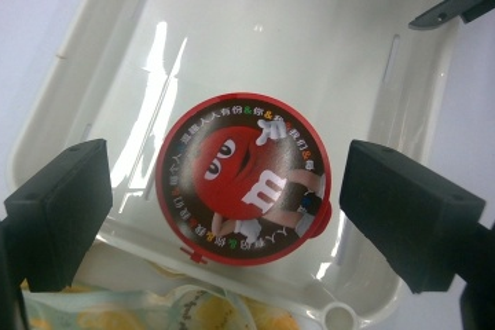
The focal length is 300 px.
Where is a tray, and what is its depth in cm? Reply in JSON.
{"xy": [154, 55], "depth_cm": 20.9}
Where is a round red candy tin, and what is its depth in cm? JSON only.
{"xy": [244, 179], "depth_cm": 10.8}
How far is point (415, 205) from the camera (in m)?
0.071
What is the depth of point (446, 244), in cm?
6.6
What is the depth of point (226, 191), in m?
0.108
